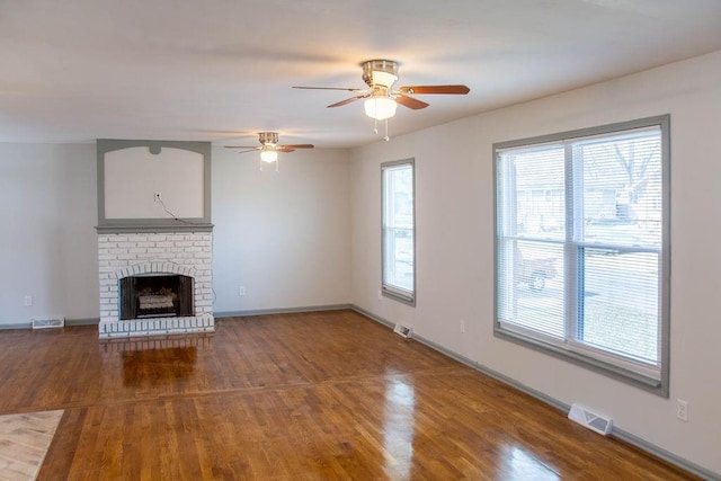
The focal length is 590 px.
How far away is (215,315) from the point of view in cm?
834

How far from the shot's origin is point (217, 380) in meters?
5.30

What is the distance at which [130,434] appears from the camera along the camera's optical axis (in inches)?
159

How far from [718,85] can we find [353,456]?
9.90ft

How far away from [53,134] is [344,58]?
486 cm

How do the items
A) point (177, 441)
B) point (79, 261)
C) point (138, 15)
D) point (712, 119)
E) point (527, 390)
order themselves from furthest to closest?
point (79, 261), point (527, 390), point (177, 441), point (712, 119), point (138, 15)

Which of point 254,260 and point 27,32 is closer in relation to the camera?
point 27,32

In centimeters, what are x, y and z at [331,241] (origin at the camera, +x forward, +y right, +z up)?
(892, -44, -2)

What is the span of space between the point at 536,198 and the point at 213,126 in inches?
132

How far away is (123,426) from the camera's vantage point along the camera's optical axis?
4.18 meters

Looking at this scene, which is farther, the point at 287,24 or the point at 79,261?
the point at 79,261

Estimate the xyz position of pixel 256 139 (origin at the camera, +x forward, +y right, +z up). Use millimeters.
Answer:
(7145, -1266, 1232)

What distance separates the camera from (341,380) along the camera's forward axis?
5293 mm

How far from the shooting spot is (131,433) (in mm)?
4055

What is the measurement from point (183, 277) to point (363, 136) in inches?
116

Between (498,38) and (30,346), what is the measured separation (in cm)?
615

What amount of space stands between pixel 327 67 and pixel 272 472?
242cm

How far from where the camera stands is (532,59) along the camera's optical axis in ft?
11.1

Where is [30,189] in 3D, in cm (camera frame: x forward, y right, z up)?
(763, -428, 66)

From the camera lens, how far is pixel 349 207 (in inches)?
353

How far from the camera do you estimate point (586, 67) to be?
357 cm

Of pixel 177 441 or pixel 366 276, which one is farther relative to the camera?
pixel 366 276

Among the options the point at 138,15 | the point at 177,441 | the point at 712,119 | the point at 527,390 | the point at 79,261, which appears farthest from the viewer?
the point at 79,261
